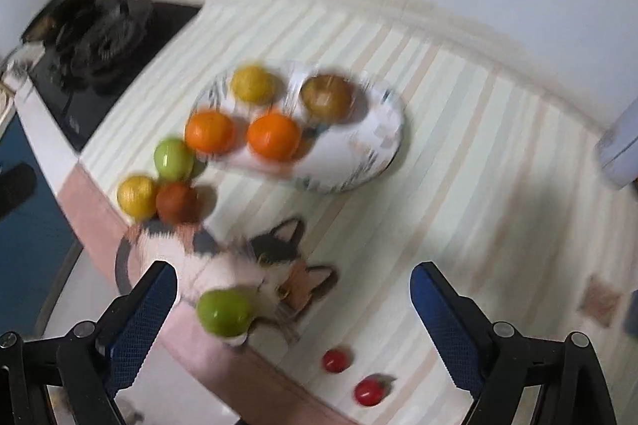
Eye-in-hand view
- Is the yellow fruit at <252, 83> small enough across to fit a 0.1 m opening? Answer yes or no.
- yes
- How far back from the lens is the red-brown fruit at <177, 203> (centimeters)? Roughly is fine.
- 33 cm
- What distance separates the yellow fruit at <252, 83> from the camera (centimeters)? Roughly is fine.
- 36 cm
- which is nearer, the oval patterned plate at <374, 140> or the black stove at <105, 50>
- the oval patterned plate
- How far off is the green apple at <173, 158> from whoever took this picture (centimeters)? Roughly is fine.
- 36 cm
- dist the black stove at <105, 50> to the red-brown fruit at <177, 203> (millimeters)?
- 499 mm
